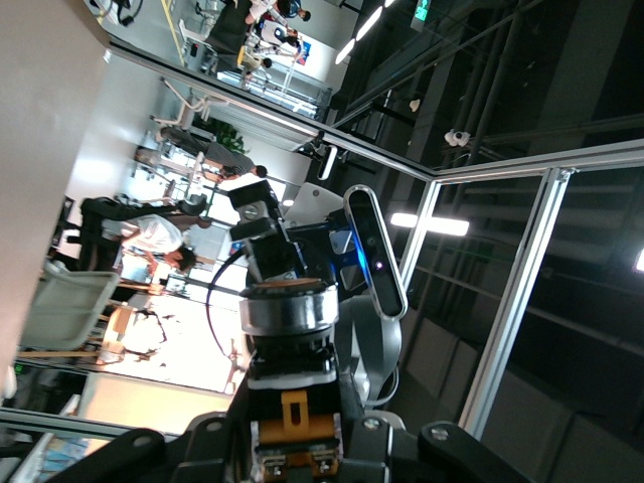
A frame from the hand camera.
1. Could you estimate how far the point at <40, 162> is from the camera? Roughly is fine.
I'd say 93 cm.
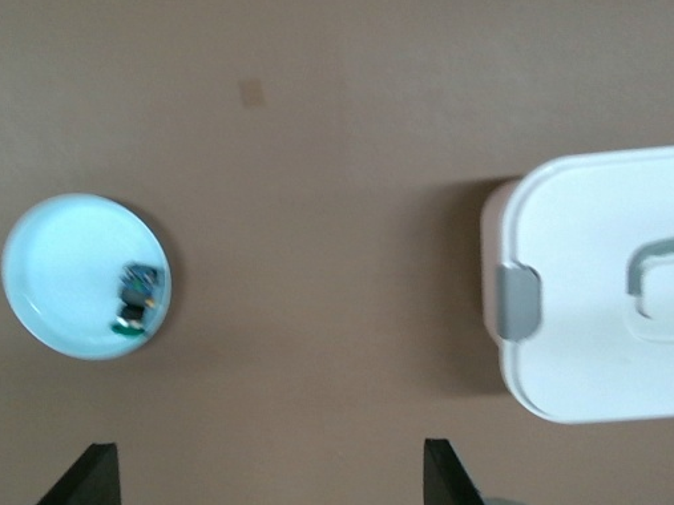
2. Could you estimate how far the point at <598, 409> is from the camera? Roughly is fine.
I'd say 47 cm.
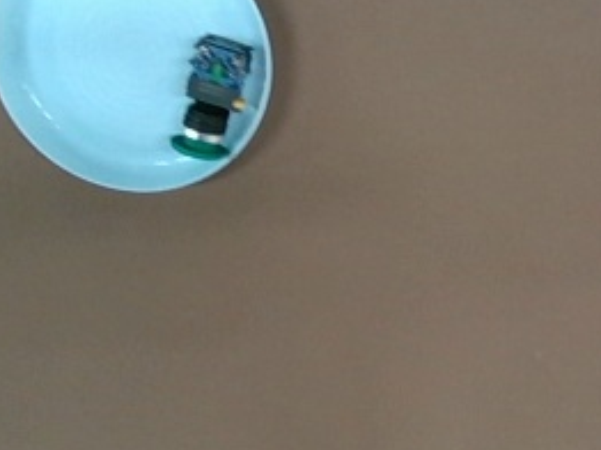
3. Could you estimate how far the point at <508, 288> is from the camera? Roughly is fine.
I'd say 65 cm.
